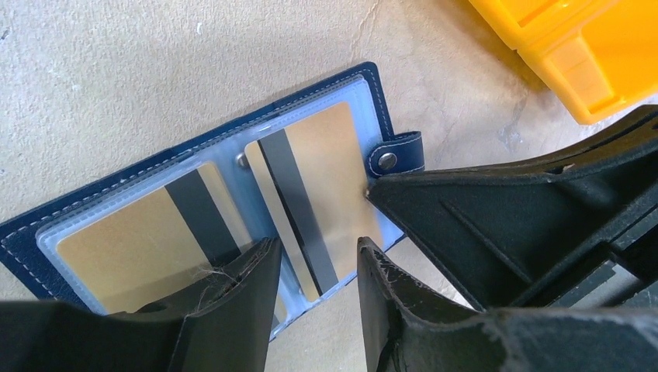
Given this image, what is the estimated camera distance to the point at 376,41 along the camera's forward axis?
0.166m

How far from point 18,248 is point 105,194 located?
0.028m

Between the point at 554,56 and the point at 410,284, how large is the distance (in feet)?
0.586

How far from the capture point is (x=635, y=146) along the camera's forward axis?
0.107 metres

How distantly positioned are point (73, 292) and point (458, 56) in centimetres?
22.1

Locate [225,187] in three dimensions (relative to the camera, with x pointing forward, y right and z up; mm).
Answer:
(135, -44, 1)

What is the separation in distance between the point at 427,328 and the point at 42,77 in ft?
0.416

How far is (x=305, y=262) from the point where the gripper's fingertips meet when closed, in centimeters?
2.1

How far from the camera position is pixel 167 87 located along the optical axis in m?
0.119

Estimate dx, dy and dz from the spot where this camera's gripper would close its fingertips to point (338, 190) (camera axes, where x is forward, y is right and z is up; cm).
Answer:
(1.7, 1.0, 2.4)

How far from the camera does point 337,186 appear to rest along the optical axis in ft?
0.540

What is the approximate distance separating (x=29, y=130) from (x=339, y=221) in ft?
0.405

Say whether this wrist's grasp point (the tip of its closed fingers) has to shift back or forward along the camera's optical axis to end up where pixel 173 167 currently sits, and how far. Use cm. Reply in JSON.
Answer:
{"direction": "back", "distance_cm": 2.5}

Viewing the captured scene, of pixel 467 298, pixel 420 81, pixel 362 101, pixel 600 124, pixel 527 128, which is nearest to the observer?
pixel 467 298

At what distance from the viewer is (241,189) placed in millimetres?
139

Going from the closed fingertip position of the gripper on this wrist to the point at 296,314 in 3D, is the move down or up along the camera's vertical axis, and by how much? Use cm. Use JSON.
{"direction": "down", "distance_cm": 3.9}

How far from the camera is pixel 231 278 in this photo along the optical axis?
0.093 meters

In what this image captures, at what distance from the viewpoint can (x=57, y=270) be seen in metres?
0.110

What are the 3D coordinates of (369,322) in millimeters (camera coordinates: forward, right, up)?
(103, 11, -41)

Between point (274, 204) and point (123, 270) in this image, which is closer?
point (123, 270)

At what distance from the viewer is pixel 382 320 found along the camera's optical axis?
0.078 meters

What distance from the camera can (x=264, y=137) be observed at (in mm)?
139

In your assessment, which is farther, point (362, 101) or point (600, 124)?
point (600, 124)

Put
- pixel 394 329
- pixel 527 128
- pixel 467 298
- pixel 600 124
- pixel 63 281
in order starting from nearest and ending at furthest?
pixel 394 329
pixel 63 281
pixel 467 298
pixel 527 128
pixel 600 124

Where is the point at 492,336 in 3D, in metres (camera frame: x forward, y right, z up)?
(0.033, 0.016, -0.015)

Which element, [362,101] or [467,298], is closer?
[467,298]

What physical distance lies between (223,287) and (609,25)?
31.2cm
